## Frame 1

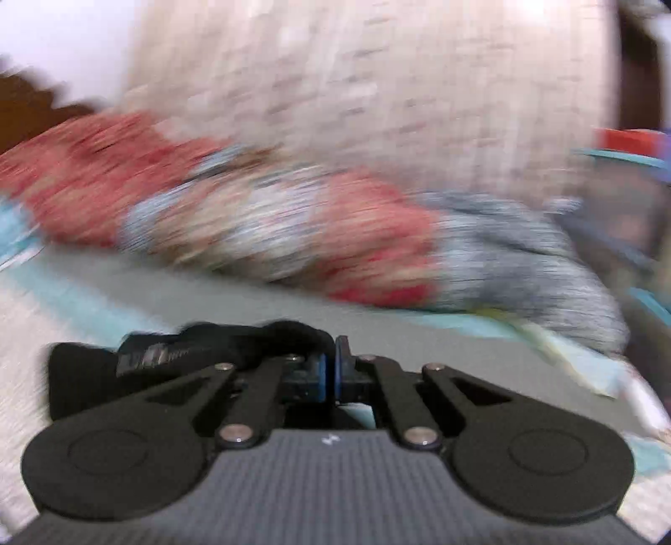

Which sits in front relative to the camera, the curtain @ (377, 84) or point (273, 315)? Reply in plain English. Closer: point (273, 315)
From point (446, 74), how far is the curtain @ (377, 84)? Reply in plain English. Best guess: 10.7 inches.
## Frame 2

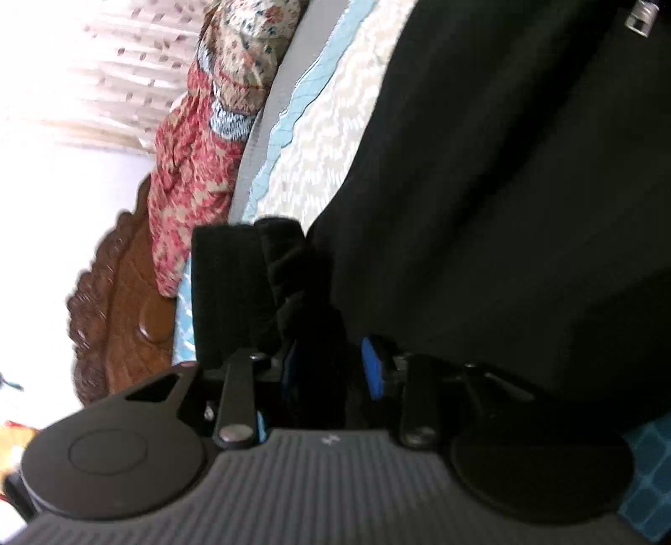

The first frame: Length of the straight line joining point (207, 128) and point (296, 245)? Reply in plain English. Around 36.0 inches.
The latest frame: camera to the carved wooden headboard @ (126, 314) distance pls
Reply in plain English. 37.4 inches from the camera.
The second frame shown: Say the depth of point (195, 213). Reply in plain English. I'd say 35.3 inches.
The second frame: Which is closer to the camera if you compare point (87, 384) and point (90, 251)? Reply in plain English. Looks like point (87, 384).
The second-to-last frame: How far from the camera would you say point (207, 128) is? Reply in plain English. 45.0 inches, roughly.
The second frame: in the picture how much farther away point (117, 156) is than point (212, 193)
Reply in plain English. About 17.9 inches.
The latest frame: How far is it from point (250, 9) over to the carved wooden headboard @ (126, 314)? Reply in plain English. Approximately 40.2 inches.
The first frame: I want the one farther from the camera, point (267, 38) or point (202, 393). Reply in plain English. Point (267, 38) is further.
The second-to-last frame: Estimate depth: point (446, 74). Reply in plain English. Its depth is about 37.1 inches.
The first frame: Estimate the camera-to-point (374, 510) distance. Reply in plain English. Roughly 1.5 inches from the viewpoint.
